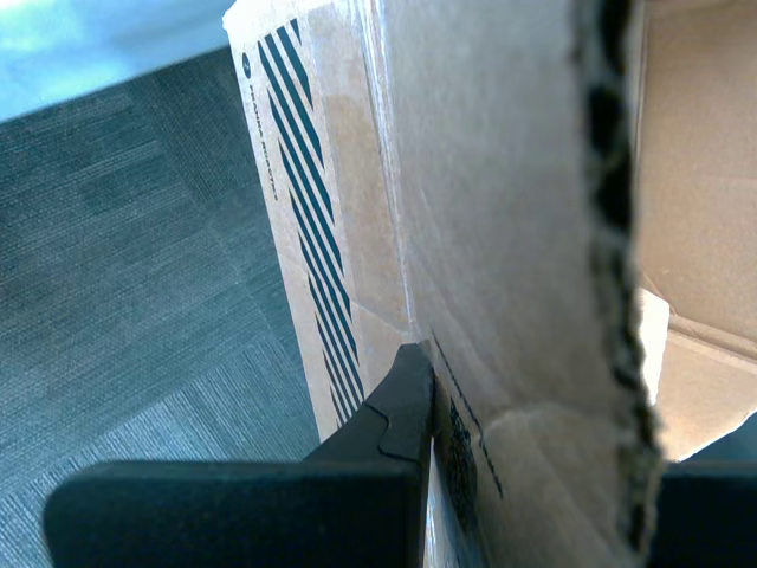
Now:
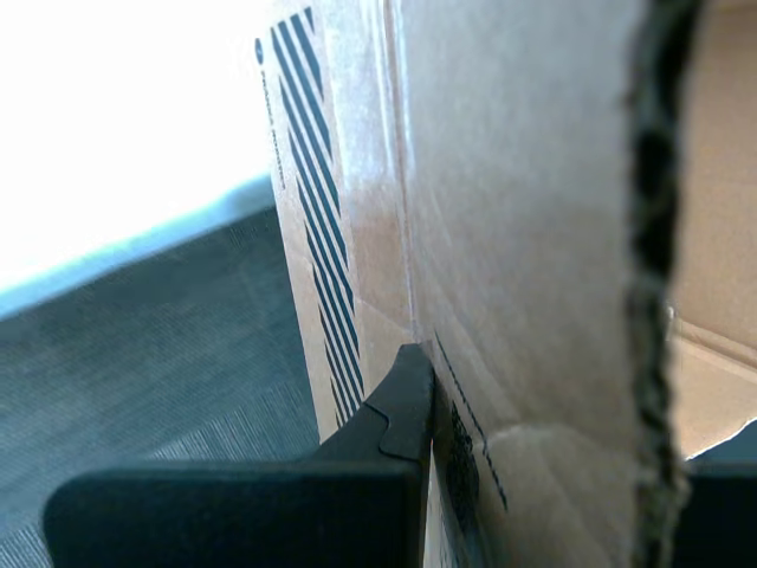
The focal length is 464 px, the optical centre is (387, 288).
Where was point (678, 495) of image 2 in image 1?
on the gripper
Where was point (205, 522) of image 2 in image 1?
on the gripper
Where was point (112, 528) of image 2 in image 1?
on the gripper
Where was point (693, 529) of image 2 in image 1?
on the gripper
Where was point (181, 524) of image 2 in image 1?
on the gripper
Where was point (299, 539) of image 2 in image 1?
on the gripper
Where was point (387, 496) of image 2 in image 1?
on the gripper
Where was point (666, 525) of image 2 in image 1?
on the gripper
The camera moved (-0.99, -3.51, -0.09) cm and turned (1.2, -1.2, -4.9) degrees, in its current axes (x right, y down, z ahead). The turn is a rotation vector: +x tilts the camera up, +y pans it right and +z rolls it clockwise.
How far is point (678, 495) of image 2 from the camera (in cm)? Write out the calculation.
Match in image 1: it moves with the camera, so can't triangulate
Estimated depth ≈ 3.4 cm
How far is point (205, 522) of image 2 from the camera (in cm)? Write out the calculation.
Match in image 1: it moves with the camera, so can't triangulate
Estimated depth ≈ 3.4 cm
